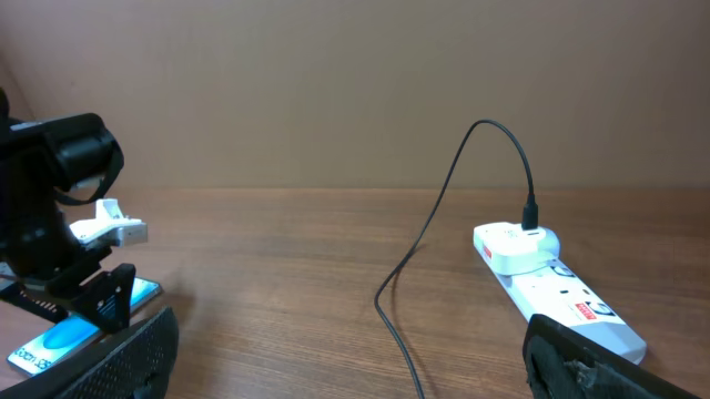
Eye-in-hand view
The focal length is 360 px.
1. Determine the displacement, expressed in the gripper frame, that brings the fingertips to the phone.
left: 30.0 cm, then down: 22.1 cm, then forward: 21.5 cm
